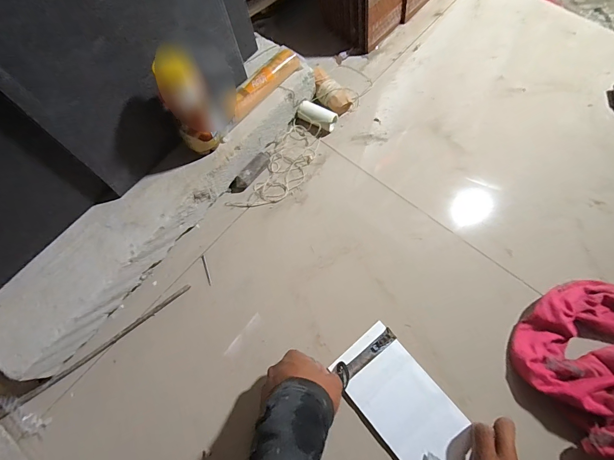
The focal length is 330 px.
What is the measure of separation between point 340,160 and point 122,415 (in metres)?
0.490

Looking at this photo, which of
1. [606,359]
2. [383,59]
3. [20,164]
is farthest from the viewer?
[383,59]

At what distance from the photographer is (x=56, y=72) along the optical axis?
1.059ft

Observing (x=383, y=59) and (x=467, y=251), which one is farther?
(x=383, y=59)

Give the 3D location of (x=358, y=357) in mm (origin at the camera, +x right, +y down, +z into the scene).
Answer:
(70, 173, 459)

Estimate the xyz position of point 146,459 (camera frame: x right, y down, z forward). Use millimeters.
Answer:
(-203, 291, 427)

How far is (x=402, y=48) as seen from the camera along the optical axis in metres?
0.655

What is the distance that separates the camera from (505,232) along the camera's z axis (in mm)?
530

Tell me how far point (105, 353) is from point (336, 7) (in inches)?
27.01

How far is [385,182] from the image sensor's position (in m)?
0.562

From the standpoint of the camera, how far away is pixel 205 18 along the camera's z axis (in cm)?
41.5

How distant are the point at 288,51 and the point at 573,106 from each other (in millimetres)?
519

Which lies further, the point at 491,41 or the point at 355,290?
the point at 491,41

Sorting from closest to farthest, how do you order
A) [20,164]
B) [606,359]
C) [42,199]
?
[20,164], [42,199], [606,359]

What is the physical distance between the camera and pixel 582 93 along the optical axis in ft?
2.019

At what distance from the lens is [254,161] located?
53.6 centimetres

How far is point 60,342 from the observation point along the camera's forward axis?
0.416 meters

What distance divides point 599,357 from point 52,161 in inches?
28.40

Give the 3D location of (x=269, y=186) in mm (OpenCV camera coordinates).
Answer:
(-62, -73, 551)

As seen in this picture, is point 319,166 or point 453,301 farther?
point 319,166

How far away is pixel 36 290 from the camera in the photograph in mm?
414

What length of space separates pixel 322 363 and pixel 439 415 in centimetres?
15.9

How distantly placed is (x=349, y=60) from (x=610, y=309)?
0.582 m
